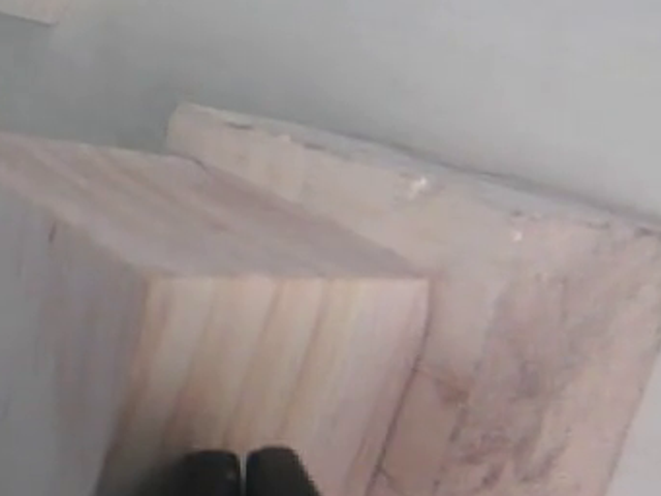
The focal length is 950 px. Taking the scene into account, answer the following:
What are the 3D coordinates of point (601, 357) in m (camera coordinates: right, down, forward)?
(0.051, 0.021, 0.190)

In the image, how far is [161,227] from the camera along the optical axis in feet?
0.414

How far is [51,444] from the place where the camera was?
113 millimetres

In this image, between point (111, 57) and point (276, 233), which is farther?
point (111, 57)

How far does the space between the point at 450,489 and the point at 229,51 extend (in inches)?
6.77

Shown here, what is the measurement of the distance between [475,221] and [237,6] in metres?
0.159

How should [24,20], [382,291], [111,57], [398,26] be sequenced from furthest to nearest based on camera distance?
[24,20], [111,57], [398,26], [382,291]

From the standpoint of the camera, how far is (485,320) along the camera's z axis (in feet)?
0.499

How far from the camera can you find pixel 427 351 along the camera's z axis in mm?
158

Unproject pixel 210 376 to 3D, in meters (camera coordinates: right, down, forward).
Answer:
(-0.015, 0.016, 0.118)

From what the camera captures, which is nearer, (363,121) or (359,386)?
(359,386)

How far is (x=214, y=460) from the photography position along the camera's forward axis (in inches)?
4.36

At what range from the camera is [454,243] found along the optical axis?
0.511 feet

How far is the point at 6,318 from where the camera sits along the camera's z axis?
120mm

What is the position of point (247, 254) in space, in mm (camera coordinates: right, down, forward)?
(-11, 1, 128)

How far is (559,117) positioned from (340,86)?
0.064m

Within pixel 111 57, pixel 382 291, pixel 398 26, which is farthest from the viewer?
pixel 111 57

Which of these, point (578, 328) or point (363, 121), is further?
point (363, 121)

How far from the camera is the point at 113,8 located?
0.322 metres

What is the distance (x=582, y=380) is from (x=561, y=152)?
2.49 inches

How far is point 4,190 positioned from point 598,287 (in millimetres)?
107

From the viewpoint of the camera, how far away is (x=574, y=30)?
22.7cm
